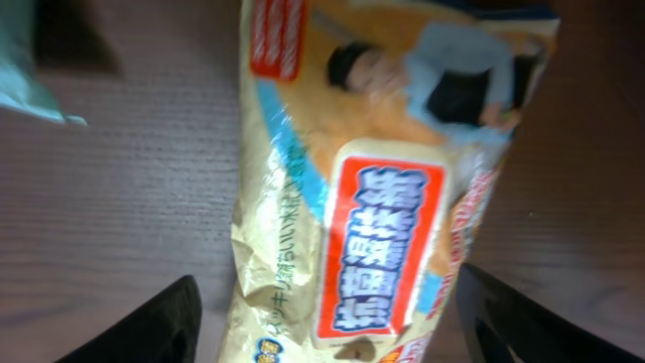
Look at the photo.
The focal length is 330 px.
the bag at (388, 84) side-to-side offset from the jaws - 2.2 cm to the right
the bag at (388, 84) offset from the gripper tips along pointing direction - 3.6 cm
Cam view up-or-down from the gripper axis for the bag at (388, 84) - up
